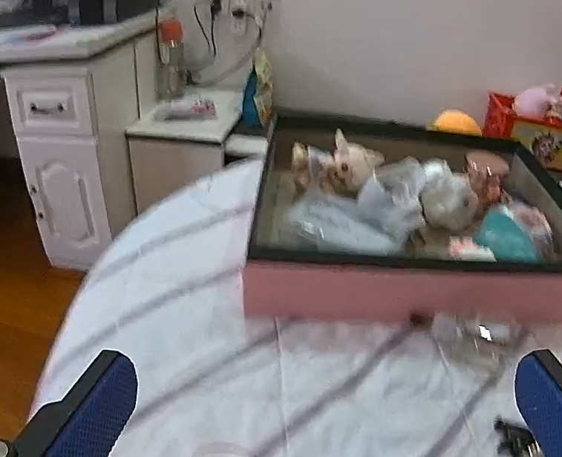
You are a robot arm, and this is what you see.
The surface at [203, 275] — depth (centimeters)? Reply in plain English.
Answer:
34.0cm, roughly.
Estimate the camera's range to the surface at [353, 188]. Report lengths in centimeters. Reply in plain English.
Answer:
The camera is 42.4cm from the surface at [353, 188].
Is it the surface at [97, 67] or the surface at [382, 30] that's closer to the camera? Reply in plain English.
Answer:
That would be the surface at [97, 67].
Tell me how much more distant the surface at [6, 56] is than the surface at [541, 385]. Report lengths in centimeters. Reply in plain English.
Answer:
92.0cm behind.
